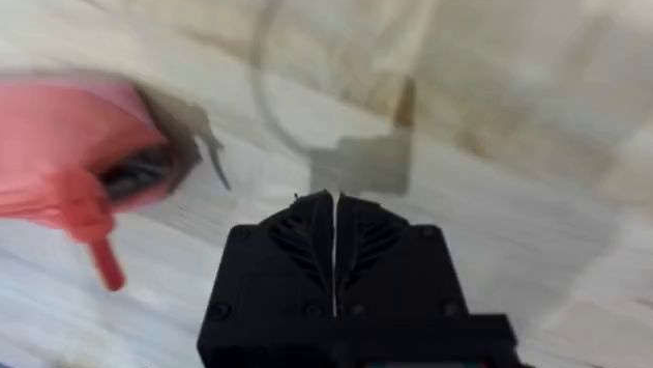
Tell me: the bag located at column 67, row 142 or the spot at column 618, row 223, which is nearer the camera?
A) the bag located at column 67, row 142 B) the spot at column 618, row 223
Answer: A
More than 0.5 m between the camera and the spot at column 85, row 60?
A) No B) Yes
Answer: A
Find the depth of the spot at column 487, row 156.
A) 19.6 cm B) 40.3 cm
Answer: A
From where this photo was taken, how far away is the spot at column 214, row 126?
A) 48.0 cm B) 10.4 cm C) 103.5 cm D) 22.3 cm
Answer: D
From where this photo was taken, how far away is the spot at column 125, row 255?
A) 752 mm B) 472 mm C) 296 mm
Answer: C
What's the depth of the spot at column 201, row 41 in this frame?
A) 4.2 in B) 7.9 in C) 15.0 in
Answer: B
